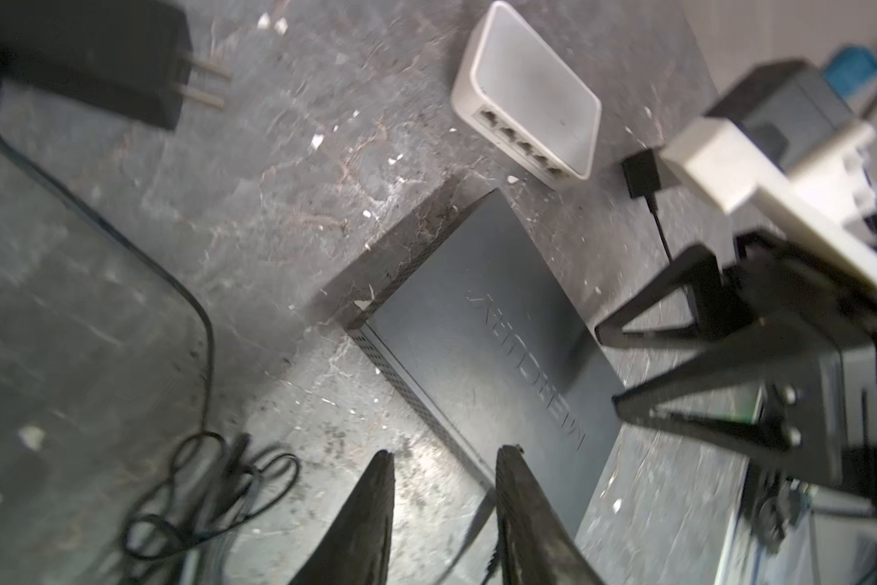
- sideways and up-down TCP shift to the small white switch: 0.053 meters to the right, 0.088 meters up
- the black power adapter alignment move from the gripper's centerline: 0.106 meters to the left, 0.099 meters up
